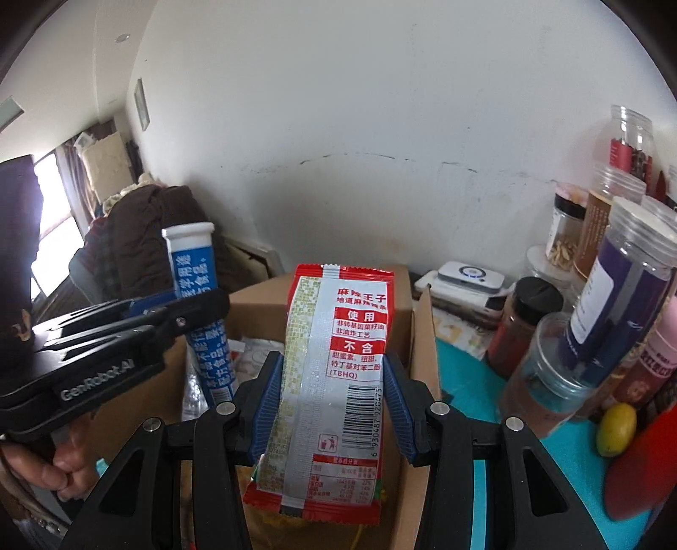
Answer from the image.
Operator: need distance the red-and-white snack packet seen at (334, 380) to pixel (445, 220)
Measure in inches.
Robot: approximately 13.2 in
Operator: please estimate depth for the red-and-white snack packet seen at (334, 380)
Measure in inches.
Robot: approximately 4.3 in
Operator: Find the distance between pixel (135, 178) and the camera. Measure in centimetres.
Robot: approximately 195.4 cm
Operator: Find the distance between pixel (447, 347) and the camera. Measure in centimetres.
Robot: approximately 29.8 cm
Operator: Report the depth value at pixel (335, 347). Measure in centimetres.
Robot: approximately 12.0 cm
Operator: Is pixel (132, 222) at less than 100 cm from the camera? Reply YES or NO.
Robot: YES
